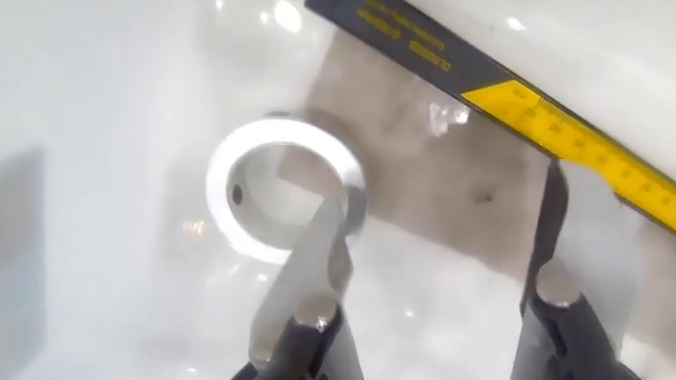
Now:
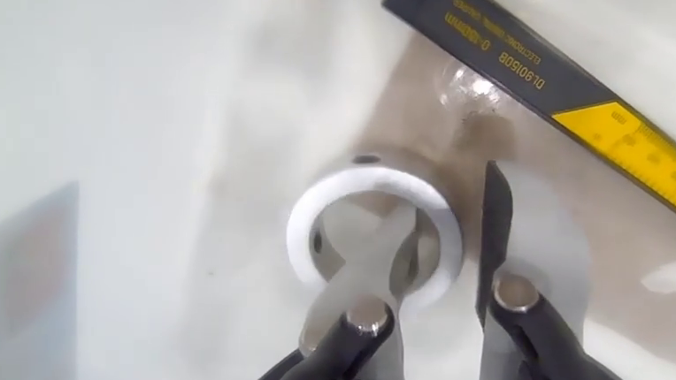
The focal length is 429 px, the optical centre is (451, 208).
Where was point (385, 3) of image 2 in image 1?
[307, 4]
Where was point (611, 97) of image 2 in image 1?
[511, 76]
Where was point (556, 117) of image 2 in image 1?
[465, 95]
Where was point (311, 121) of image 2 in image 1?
[252, 110]
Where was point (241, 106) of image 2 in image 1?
[190, 100]
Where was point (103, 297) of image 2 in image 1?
[77, 283]
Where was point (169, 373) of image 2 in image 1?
[140, 355]
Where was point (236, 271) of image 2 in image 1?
[195, 253]
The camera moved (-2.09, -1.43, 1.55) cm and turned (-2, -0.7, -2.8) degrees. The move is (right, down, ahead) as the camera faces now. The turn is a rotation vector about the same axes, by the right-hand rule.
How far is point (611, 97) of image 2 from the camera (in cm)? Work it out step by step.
Same point in image 1: (511, 76)
Lens distortion: small
Corrected for the turn = (511, 76) rotated by (2, 0.7, 2.8) degrees = (524, 62)
Parallax in x = 524 - 611 = -87 px
Pixels from centre = 524 - 451 = 73 px
Depth = (focal length * move right - pixels from centre * move ahead) / parallax = (429 * (-2.09) - 73 * 1.55) / (-87) = (-896.61 - 113.15) / (-87) = -1009.76 / (-87) = 11.6 cm
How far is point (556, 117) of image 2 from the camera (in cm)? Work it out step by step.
Same point in image 1: (465, 95)
Lens distortion: small
Corrected for the turn = (465, 95) rotated by (2, 0.7, 2.8) degrees = (476, 80)
Parallax in x = 476 - 556 = -80 px
Pixels from centre = 476 - 451 = 25 px
Depth = (focal length * move right - pixels from centre * move ahead) / parallax = (429 * (-2.09) - 25 * 1.55) / (-80) = (-896.61 - 38.75) / (-80) = -935.36 / (-80) = 11.7 cm
